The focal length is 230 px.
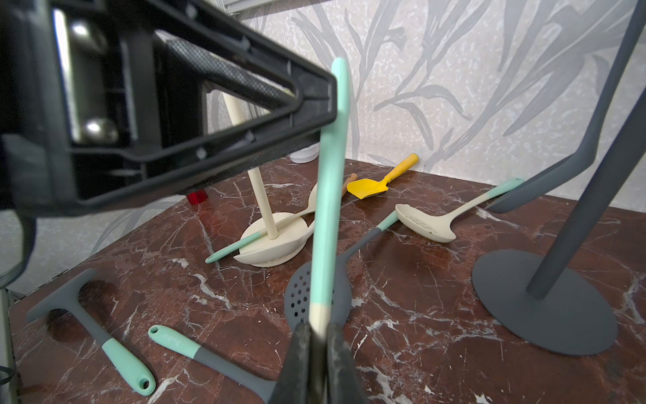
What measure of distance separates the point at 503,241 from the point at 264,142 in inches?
17.57

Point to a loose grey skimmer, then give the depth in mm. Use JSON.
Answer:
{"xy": [174, 341], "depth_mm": 310}

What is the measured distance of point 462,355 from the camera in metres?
0.262

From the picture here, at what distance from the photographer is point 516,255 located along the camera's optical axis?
341mm

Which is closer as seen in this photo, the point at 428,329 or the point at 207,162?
the point at 207,162

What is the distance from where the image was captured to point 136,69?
0.215 feet

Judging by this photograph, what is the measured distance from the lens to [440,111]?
19.81 inches

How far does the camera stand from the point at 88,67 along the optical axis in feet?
0.192

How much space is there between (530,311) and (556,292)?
0.051 metres

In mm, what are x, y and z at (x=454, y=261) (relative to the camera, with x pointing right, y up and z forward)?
(219, -85, 357)

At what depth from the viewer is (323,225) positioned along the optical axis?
8.2 cm

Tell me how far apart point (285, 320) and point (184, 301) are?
180 mm

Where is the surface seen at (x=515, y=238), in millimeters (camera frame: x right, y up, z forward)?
(328, -54, 371)

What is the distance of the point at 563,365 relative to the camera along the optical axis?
0.242 meters

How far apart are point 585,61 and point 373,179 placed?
14.89 inches

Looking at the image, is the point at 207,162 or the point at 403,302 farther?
the point at 403,302

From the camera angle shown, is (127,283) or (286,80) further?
(127,283)

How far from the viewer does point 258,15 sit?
2.096ft
